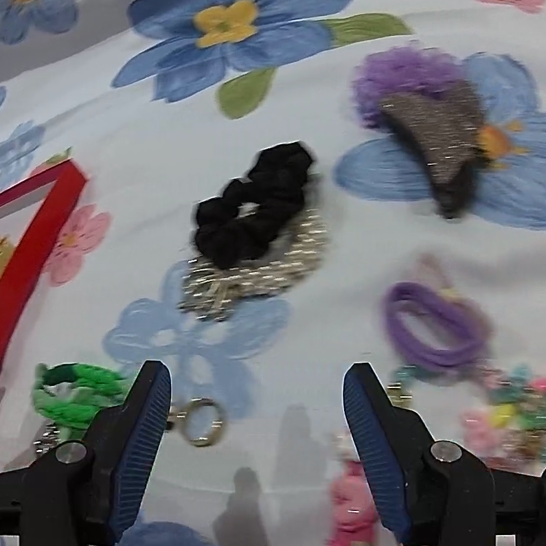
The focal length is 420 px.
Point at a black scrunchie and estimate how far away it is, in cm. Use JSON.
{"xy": [230, 238], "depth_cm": 21.9}
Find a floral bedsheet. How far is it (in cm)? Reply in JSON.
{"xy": [176, 5], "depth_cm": 45.4}
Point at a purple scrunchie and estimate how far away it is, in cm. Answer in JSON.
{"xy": [467, 331], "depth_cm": 15.0}
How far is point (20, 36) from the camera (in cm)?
47.1
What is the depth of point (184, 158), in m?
0.317
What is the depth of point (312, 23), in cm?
37.2
